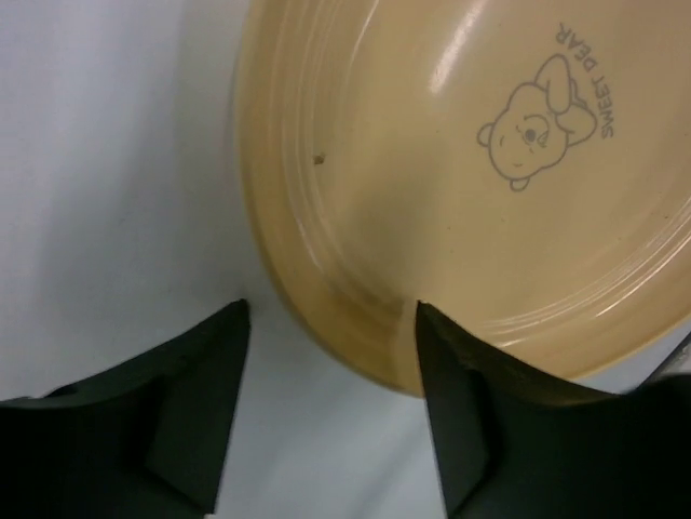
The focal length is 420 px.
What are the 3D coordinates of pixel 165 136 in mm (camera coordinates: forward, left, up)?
(116, 51, 34)

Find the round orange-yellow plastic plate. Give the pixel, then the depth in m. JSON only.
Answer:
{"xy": [464, 249], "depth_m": 0.154}

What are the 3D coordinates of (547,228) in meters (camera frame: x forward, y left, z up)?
(0.158, -0.075, 0.012)

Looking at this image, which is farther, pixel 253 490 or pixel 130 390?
pixel 253 490

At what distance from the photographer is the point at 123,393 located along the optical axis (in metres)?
0.07

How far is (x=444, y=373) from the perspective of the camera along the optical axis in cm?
10.5

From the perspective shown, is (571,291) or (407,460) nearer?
(571,291)

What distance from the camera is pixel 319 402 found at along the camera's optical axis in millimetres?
181

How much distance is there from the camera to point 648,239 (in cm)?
16.8

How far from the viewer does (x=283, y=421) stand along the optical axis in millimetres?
182

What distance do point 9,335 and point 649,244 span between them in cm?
23.4

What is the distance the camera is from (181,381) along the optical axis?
9.2cm

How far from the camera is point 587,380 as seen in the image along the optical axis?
0.22 metres

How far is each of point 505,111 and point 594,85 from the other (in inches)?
1.23

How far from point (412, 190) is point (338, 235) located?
0.03 m

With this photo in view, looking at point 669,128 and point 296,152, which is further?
point 669,128

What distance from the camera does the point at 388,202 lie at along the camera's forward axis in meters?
0.14
